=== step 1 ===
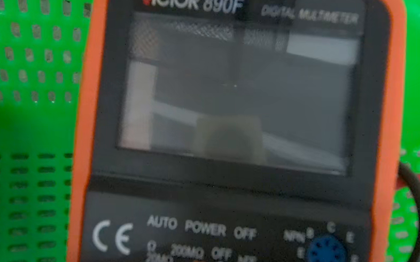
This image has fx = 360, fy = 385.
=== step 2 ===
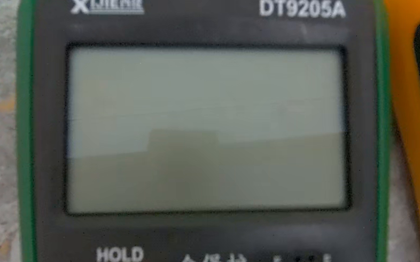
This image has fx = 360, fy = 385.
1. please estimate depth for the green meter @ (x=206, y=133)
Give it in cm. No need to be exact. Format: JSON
{"value_cm": 7}
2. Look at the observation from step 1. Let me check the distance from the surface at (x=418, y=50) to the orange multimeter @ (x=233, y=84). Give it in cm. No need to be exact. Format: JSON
{"value_cm": 12}
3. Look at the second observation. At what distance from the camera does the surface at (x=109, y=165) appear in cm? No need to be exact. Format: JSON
{"value_cm": 7}
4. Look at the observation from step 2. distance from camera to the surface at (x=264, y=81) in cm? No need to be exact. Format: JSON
{"value_cm": 7}
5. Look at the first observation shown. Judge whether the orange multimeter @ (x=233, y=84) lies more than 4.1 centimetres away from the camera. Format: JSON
{"value": true}
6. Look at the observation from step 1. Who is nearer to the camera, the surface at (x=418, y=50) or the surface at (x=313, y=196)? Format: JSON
{"value": "surface at (x=313, y=196)"}
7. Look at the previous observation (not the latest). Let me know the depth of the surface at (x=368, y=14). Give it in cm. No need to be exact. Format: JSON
{"value_cm": 7}
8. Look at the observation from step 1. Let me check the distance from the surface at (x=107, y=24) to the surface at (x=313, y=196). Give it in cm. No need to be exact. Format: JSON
{"value_cm": 5}
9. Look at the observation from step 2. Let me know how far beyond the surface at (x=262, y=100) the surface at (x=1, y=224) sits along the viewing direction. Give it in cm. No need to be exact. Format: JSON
{"value_cm": 2}
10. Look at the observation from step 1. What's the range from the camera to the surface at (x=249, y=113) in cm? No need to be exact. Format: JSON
{"value_cm": 7}
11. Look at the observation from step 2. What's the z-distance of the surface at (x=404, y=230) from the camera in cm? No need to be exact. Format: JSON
{"value_cm": 10}
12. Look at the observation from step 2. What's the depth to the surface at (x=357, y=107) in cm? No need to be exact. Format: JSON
{"value_cm": 7}
